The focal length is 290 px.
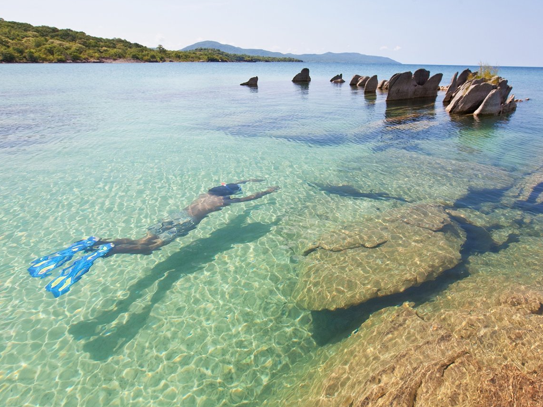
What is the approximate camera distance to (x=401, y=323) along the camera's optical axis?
5.53 metres

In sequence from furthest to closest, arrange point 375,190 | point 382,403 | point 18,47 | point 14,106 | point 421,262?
point 18,47 → point 14,106 → point 375,190 → point 421,262 → point 382,403

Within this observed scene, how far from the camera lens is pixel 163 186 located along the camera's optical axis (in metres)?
12.0

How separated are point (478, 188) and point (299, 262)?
862cm

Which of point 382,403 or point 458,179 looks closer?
point 382,403

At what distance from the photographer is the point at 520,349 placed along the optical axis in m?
4.57

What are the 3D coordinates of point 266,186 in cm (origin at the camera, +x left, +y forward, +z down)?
(19, 1220, -73)

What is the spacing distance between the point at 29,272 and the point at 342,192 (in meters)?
9.78

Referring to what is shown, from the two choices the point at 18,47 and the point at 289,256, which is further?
the point at 18,47

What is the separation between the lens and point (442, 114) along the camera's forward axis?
86.0 ft

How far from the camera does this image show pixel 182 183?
40.5 ft

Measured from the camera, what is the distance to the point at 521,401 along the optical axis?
142 inches

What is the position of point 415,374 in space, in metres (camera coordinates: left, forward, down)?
(-2.10, 4.23, 2.48)

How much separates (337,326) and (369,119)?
72.9 ft

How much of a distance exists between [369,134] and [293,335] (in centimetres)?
1694

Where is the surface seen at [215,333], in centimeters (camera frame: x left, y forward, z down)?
(110, 601, 259)

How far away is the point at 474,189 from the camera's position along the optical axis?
11231mm

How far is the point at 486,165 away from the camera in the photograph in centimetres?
1392

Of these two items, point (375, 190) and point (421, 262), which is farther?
point (375, 190)

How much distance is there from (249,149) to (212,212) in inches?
287

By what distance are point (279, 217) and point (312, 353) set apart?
5.03 meters

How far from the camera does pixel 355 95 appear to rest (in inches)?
1542

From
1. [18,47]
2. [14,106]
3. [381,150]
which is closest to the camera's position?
[381,150]
